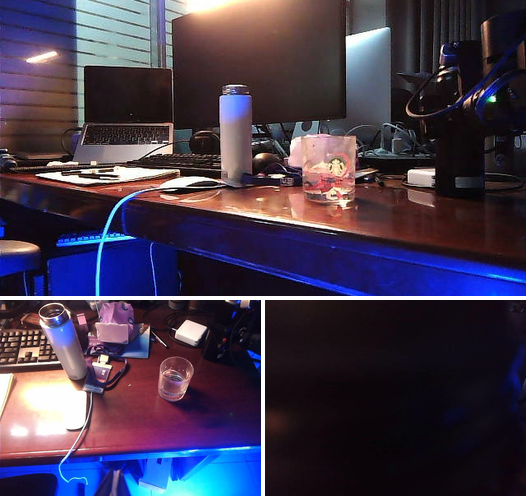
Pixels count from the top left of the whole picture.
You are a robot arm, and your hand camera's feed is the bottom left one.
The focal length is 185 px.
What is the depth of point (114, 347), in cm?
58.6
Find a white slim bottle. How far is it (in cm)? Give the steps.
Location: (62, 344)
Edges: (50, 345), (78, 337)
Apparent size = √((78 - 50)² + (345 - 337)²) = 29 px
Physical size ≈ 6.6 cm
Depth = focal length · physical size / apparent size = 185 · 6.6 / 29 = 42.1 cm
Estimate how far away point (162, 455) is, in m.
0.447
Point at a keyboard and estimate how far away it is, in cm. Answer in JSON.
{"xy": [24, 347], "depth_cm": 57.9}
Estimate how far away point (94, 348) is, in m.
0.587
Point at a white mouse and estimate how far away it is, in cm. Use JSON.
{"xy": [76, 409], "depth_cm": 48.3}
